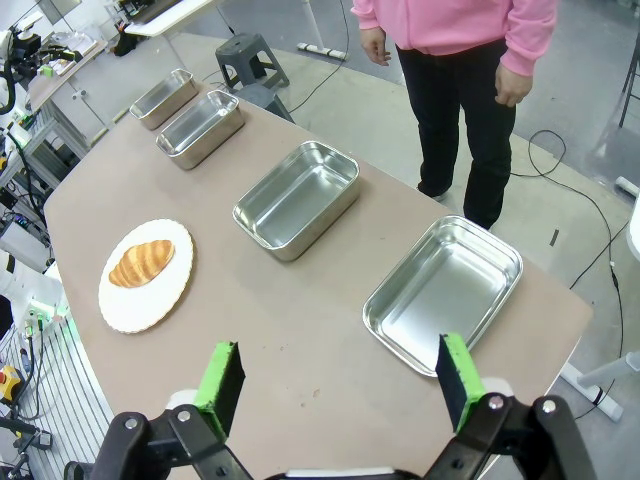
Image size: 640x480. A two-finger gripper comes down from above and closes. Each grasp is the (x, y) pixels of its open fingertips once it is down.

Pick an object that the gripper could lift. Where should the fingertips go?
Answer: [[480, 312], [498, 327]]

